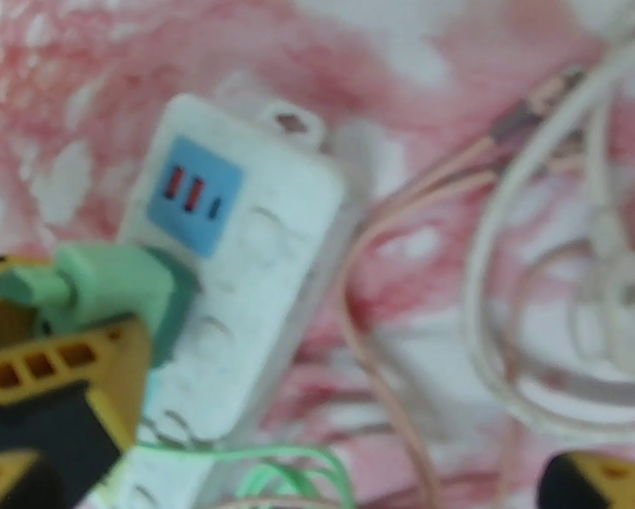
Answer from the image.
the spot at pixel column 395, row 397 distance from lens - 0.191 meters
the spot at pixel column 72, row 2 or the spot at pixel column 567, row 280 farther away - the spot at pixel column 72, row 2
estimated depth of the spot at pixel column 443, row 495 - 0.190 meters
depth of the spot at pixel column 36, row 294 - 0.149 meters
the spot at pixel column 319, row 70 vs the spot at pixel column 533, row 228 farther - the spot at pixel column 319, row 70
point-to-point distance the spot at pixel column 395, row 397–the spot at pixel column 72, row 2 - 0.256 meters
